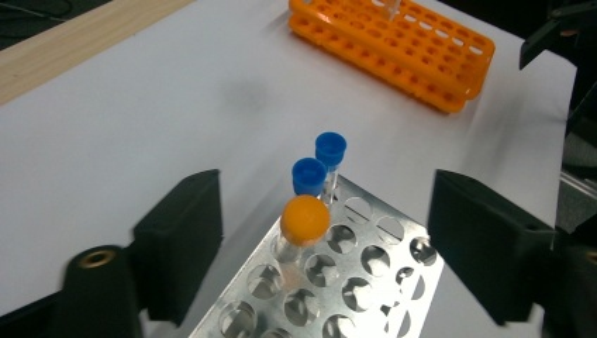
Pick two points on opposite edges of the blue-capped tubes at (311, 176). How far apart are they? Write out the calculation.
Real span ≈ 1.6 cm
Endpoints: (292, 176), (325, 176)
Apparent span = 325 - 292 = 33 px
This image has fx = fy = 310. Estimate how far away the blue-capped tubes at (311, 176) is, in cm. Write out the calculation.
Depth = focal length * real span / apparent span = 310 * 1.6 / 33 = 15.0 cm
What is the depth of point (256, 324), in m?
0.154
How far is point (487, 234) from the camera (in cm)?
7.3
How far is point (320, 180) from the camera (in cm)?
14.3
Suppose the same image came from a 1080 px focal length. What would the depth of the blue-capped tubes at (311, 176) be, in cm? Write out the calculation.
Depth = focal length * real span / apparent span = 1080 * 1.6 / 33 = 52.4 cm
